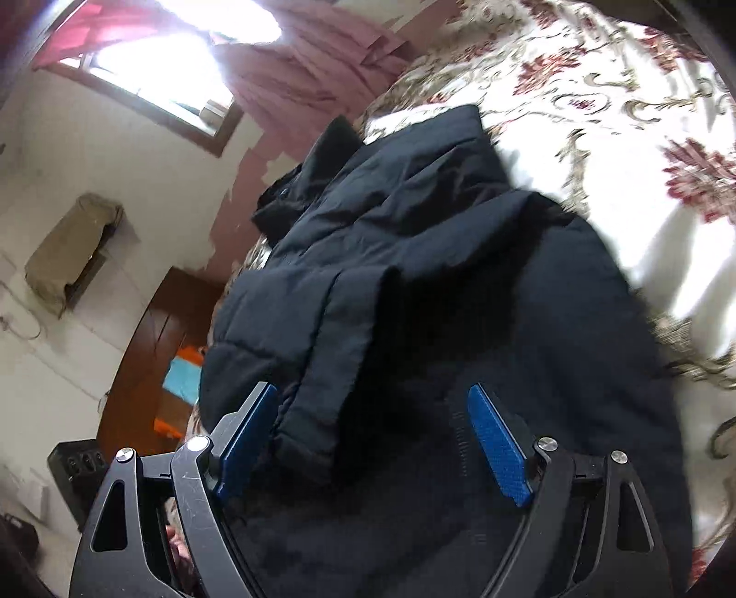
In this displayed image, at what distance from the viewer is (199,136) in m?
0.990

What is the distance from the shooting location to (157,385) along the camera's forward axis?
1.149m

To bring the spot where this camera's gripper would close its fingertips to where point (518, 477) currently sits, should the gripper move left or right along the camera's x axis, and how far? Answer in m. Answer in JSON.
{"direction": "right", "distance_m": 0.041}

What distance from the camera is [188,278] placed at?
159.6cm

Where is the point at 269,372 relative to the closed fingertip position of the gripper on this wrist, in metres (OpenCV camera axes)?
(-0.056, -0.002, 0.018)

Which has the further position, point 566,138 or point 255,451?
point 566,138

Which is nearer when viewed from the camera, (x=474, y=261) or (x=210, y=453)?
(x=210, y=453)

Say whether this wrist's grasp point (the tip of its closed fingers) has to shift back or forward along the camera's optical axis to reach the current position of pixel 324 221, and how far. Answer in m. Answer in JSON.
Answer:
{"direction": "forward", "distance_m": 0.127}

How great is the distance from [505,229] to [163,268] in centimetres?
206.1

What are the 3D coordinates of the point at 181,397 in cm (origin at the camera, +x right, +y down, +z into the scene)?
(-88.9, 41.1, 106.8)

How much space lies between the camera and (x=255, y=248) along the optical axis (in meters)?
1.177

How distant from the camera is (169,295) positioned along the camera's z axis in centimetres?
145.2

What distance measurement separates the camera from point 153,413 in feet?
3.473

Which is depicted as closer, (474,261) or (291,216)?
(474,261)

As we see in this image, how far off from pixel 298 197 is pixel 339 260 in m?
0.210

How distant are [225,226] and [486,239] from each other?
1627 millimetres

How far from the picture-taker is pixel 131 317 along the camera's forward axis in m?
1.259

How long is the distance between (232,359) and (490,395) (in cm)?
15.0

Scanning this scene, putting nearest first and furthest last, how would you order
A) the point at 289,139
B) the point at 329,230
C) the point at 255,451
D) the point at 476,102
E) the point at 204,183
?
the point at 255,451 < the point at 329,230 < the point at 476,102 < the point at 289,139 < the point at 204,183

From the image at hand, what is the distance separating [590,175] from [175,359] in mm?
1622

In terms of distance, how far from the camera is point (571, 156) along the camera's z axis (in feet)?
0.398

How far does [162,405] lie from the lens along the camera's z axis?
102.1 cm

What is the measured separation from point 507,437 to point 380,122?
0.587m

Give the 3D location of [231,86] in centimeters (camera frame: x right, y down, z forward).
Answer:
(-57.6, -93.8, 79.0)

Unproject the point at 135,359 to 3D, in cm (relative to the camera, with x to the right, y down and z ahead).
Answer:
(-128.7, 27.1, 113.6)

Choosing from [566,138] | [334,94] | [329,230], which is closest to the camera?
[566,138]

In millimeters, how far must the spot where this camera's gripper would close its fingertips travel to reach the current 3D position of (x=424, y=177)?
150
